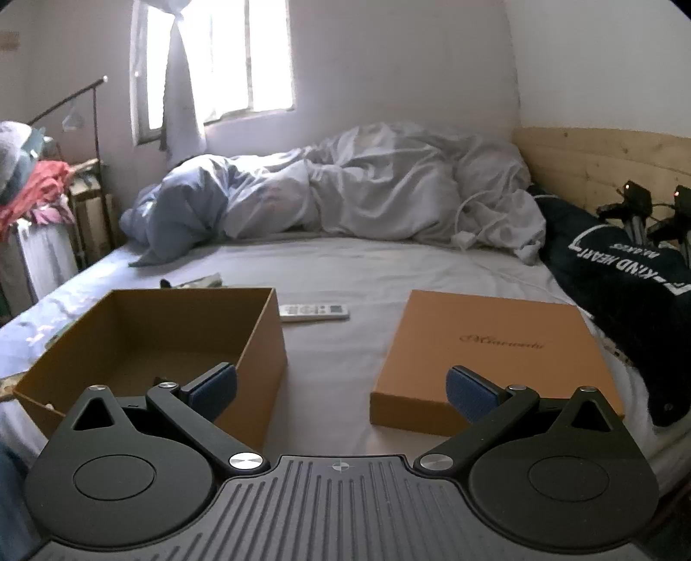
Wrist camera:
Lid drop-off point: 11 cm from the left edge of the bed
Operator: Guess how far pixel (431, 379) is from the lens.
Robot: 33.5 centimeters.
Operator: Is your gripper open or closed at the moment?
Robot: Your gripper is open, with its two padded fingers apart.
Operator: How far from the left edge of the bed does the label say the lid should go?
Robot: The label says the lid should go 11 cm from the left edge of the bed.
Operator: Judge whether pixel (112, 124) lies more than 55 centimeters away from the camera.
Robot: Yes.
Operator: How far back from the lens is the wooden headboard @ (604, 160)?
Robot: 71.4 centimeters.
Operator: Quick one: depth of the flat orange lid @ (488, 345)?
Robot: 37.7 centimeters.
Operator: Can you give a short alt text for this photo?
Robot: A bedroom seen past a gripper, with an open brown box and a flat orange-brown one on a bed with rumpled bedding.
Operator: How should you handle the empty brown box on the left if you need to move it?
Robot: Grip one of its upright sides gently so the thin wall doesn't bend or crush.
